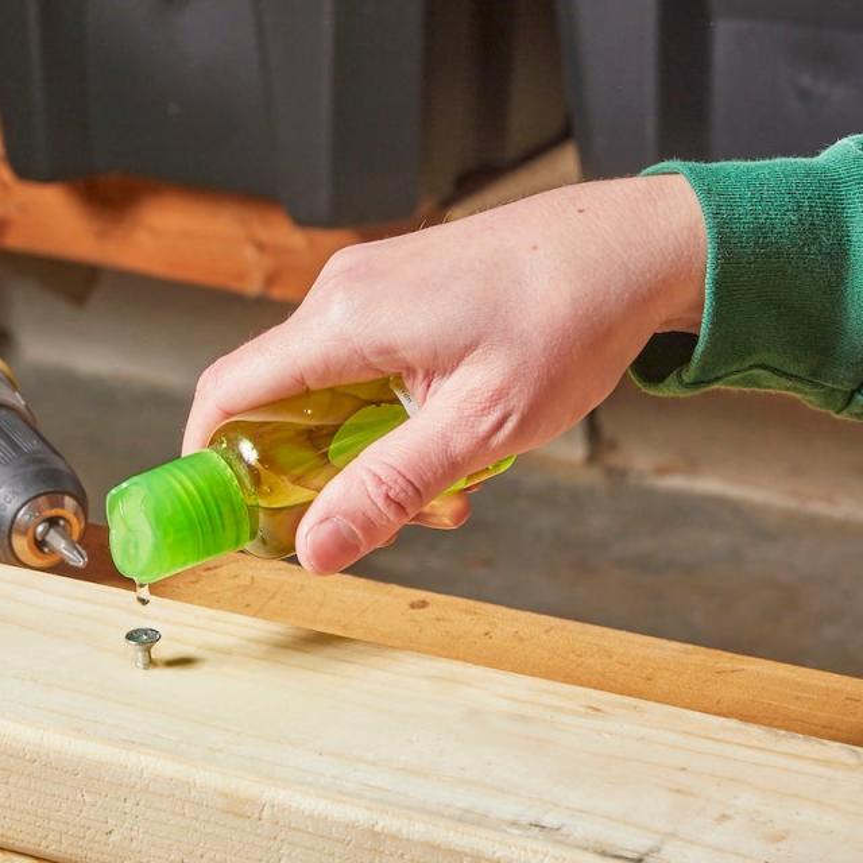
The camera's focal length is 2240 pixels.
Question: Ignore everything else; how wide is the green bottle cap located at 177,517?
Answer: 3 centimetres or so.

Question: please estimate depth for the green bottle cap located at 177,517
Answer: I'd say 60 centimetres.

